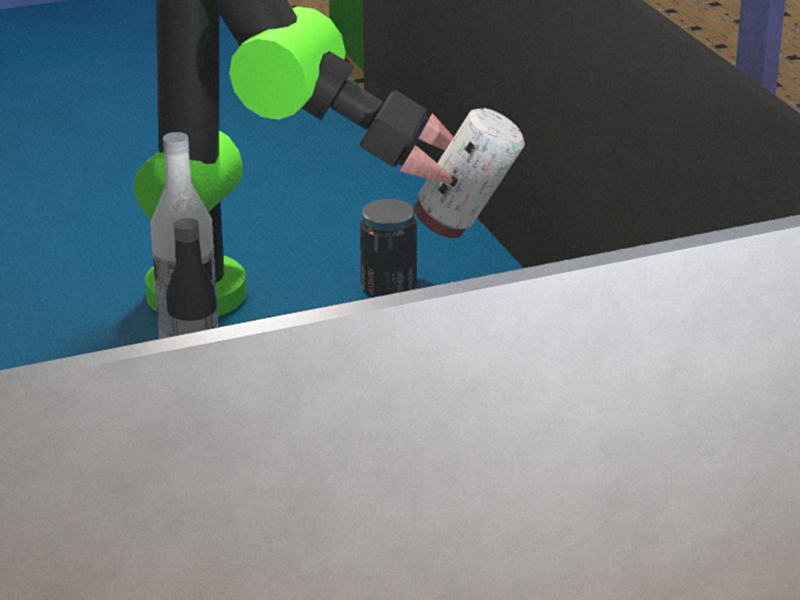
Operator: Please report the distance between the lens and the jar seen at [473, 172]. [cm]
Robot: 230cm
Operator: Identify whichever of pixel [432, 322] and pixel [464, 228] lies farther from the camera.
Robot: pixel [464, 228]
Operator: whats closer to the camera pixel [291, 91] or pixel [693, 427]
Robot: pixel [693, 427]
